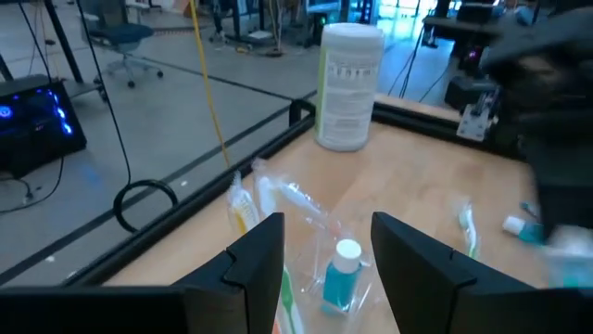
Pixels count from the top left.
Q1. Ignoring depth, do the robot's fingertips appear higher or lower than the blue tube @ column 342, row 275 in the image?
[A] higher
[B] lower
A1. [A]

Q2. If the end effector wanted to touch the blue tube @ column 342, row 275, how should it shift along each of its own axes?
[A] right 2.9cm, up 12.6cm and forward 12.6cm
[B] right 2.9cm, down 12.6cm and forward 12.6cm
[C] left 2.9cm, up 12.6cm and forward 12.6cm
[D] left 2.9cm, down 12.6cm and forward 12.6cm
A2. [B]

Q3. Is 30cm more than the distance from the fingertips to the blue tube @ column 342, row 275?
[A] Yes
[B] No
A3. [A]

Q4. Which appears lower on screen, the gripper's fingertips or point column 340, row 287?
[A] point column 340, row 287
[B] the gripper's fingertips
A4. [A]

